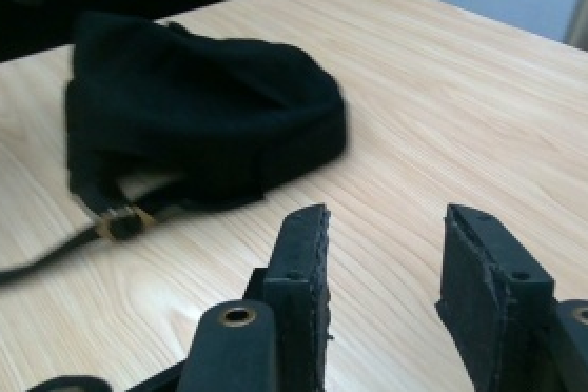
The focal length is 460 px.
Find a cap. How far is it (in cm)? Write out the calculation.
Pixel: (207, 106)
Opposite edges: (66, 112), (344, 112)
Apparent span = 344 - 66 = 278 px
Real span: about 17.3 cm
Depth = focal length * real span / apparent span = 460 * 17.3 / 278 = 28.6 cm
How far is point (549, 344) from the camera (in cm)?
7.2
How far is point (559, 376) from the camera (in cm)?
6.7
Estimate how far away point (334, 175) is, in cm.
31.2
